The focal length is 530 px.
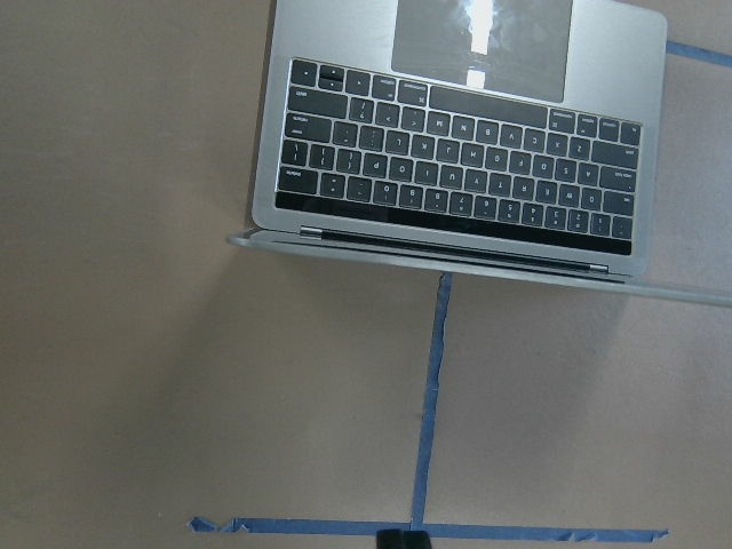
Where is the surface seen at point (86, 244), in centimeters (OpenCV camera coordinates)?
(-18.4, -2.2, 34.9)

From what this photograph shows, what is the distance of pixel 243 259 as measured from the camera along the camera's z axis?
1.207 feet

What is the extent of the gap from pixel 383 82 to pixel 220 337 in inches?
8.40

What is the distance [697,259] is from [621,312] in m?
0.084

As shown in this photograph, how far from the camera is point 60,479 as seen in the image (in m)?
0.344

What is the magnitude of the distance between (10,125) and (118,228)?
9.3 cm

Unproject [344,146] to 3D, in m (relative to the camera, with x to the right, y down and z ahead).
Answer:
(-0.015, -0.092, 0.376)

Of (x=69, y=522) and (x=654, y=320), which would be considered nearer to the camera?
(x=69, y=522)

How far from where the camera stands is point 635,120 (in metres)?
0.419

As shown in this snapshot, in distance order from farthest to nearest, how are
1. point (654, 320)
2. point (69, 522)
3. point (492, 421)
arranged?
point (654, 320), point (492, 421), point (69, 522)

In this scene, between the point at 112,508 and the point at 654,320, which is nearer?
the point at 112,508

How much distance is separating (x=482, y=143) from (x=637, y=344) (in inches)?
8.08

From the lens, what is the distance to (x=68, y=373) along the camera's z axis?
34.6 centimetres

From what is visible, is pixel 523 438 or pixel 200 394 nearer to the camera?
pixel 200 394

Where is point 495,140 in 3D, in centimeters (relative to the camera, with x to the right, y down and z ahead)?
(9.6, -10.3, 39.6)

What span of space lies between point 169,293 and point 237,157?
0.340 ft

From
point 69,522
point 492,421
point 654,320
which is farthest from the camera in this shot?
point 654,320

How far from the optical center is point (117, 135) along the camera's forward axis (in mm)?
353

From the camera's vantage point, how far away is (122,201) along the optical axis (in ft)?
1.159

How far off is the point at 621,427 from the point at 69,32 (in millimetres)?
493

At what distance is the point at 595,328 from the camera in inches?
16.53

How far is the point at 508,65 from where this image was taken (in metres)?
0.399

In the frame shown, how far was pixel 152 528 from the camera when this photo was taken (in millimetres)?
355
